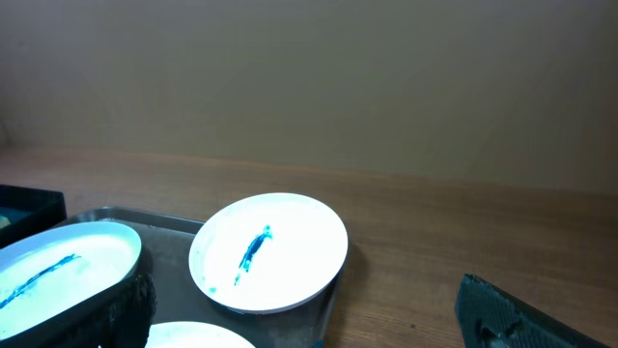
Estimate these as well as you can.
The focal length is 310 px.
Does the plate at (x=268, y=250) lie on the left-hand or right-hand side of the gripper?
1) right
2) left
2) left
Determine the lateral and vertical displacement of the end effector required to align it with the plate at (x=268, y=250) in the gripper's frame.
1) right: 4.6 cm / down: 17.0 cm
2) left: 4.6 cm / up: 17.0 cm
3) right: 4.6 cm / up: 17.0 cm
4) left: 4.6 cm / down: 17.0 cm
4) left: 4.6 cm / down: 17.0 cm
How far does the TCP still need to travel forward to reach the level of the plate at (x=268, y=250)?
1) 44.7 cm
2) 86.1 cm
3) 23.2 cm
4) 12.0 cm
3) 23.2 cm
